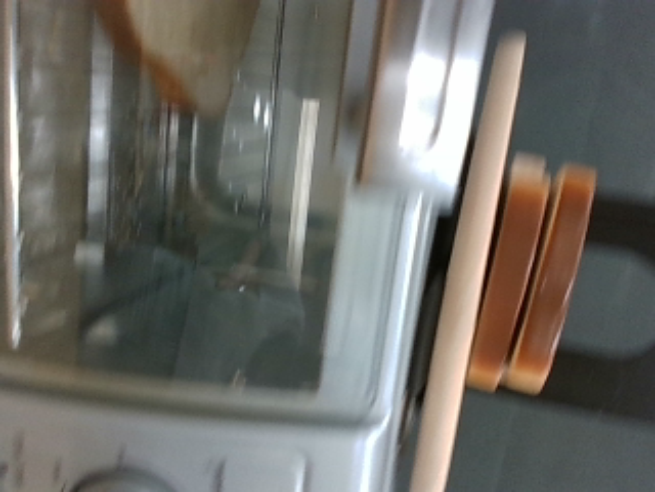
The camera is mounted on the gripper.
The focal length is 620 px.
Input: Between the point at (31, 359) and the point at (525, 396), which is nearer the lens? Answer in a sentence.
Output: Of the point at (31, 359) and the point at (525, 396), the one nearer the lens is the point at (31, 359).
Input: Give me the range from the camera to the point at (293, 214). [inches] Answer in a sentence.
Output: The point at (293, 214) sits 15.6 in from the camera.
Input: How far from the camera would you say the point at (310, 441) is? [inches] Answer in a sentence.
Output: The camera is separated from the point at (310, 441) by 7.3 in.
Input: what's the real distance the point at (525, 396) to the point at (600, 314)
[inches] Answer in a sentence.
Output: In the real scene, the point at (525, 396) and the point at (600, 314) are separated by 9.4 in, point to point.
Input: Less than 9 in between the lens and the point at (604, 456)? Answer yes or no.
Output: no
